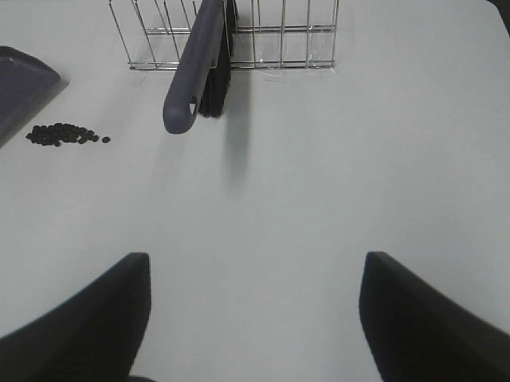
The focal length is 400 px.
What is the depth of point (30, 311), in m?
0.408
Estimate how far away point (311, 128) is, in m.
0.511
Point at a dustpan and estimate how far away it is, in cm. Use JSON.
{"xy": [20, 83], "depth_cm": 57.7}
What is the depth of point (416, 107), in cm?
51.8
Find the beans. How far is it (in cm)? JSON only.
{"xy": [64, 134], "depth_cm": 52.2}
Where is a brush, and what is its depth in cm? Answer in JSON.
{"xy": [195, 72], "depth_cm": 38.2}
